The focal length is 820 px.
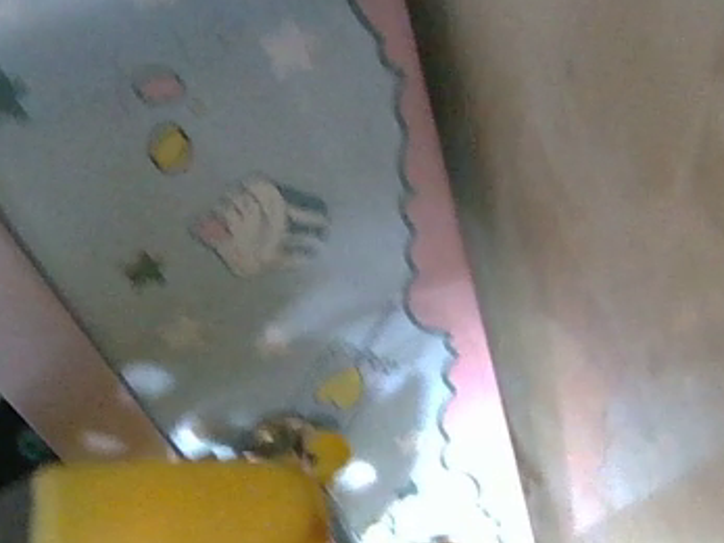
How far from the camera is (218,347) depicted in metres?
0.13

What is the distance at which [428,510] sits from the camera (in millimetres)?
173

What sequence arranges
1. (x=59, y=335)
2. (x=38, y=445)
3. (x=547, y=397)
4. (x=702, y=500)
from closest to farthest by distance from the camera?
1. (x=702, y=500)
2. (x=59, y=335)
3. (x=547, y=397)
4. (x=38, y=445)

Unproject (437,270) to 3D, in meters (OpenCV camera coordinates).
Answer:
(0.012, 0.000, 0.133)

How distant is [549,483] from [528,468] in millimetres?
18

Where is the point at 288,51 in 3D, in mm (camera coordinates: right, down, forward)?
(-9, -29, 111)

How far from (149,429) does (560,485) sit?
0.296 feet

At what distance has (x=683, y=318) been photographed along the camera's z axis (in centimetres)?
8.5

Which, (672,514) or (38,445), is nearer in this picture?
(672,514)

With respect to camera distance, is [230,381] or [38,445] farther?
[38,445]

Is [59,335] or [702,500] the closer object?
[702,500]

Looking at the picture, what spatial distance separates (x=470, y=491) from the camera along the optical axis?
0.17 m

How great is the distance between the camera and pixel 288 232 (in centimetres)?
12.1

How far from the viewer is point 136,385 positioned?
5.06 inches

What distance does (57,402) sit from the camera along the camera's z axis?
0.13 metres

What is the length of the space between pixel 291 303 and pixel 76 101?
0.137 feet

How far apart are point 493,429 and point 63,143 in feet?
0.33

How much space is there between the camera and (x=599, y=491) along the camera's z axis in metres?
0.14

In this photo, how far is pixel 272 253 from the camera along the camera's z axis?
4.80 inches

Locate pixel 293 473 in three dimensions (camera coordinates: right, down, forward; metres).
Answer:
(-0.009, 0.027, 0.110)

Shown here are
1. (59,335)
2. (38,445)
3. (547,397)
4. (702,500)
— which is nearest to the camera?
(702,500)

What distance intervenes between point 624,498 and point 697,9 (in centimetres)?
9.2

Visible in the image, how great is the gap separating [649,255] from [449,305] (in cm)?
5.4
